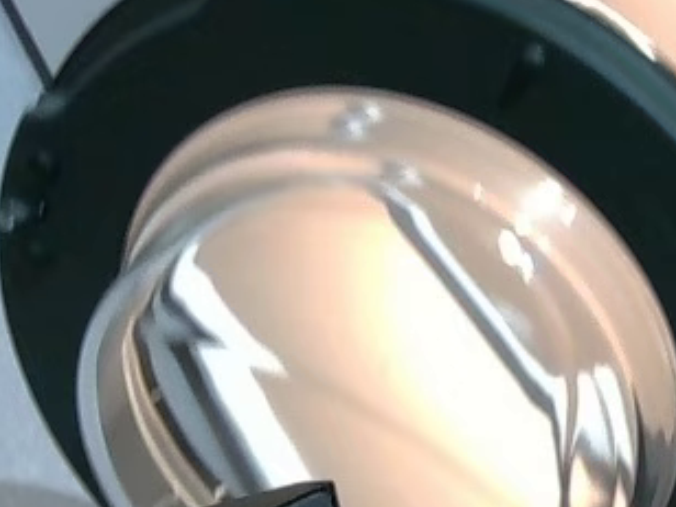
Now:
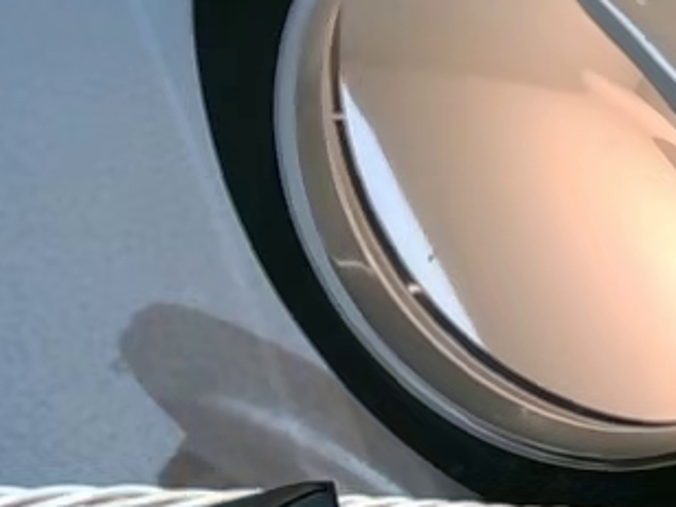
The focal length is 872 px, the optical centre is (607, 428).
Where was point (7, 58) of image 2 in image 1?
out of view
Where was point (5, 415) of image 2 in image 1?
out of view
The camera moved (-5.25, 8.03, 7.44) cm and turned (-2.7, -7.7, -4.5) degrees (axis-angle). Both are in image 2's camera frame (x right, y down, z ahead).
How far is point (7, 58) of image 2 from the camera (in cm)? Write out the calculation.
In image 1: out of view, so can't triangulate
Depth by eye ≈ 84.1 cm
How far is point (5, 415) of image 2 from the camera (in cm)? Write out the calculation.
In image 1: out of view, so can't triangulate
Depth by eye ≈ 61.8 cm
